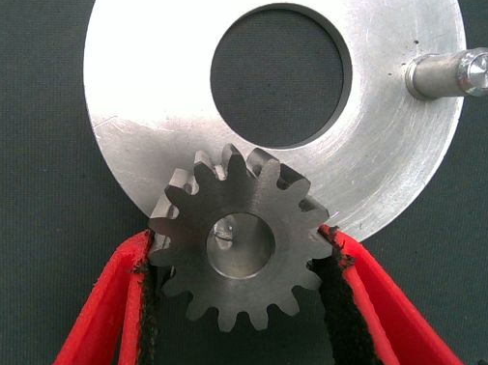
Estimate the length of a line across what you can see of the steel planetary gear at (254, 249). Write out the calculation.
Actual span ≈ 4.2 cm
Edges: (160, 198), (318, 285)
Span in pixels = √((318 − 160)² + (285 − 198)²) = 180 px
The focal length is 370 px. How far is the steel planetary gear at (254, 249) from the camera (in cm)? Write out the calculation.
Depth = focal length × actual span ÷ span in pixels = 370 × 4.2 ÷ 180 = 8.6 cm
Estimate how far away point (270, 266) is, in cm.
8.3
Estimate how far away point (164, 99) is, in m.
0.129
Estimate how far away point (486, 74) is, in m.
0.108
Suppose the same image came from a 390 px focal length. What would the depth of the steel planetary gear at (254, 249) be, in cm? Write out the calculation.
Depth = focal length × actual span ÷ span in pixels = 390 × 4.2 ÷ 180 = 9.1 cm
